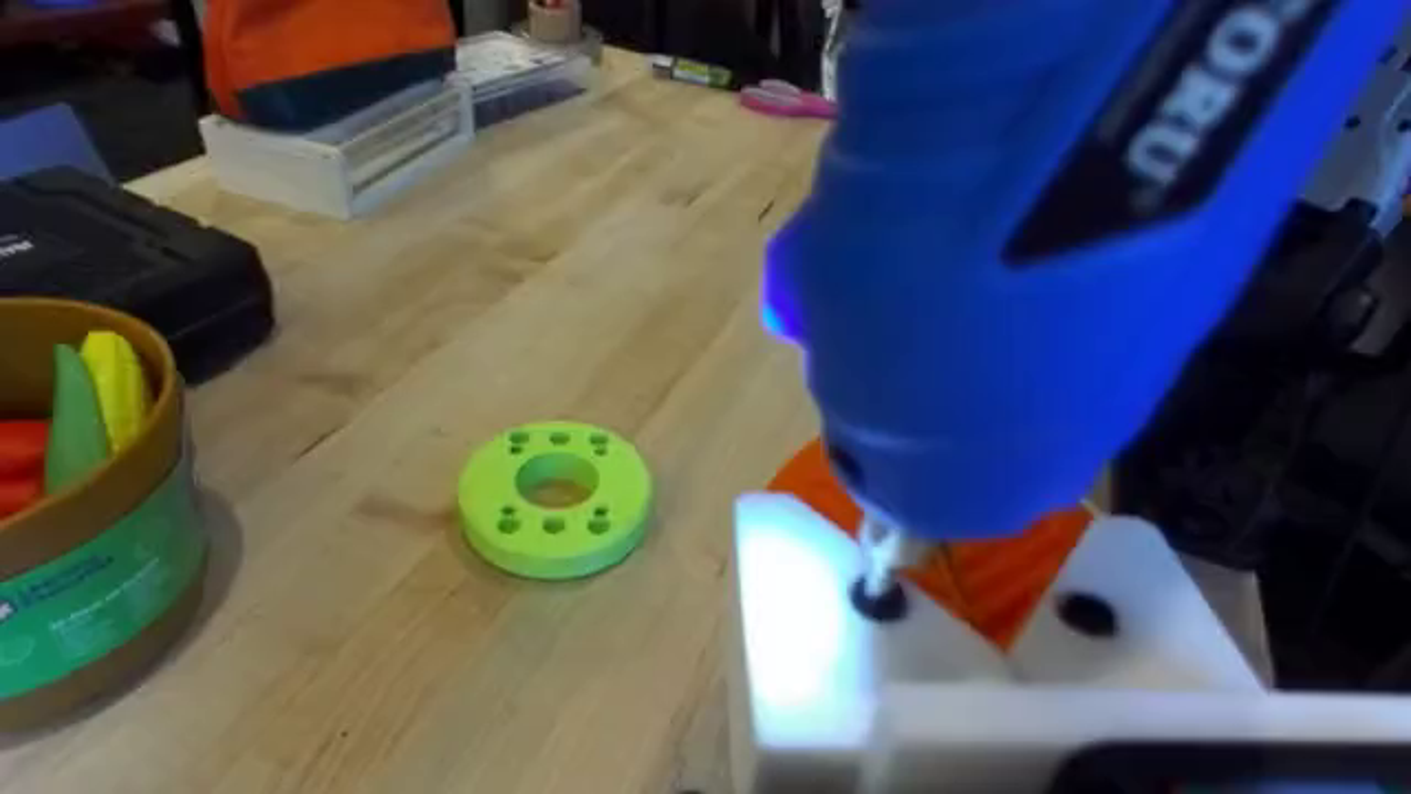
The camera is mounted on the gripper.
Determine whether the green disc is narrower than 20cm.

Yes

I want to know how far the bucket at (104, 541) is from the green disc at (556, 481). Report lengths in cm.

18.1cm

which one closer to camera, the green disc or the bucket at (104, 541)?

The bucket

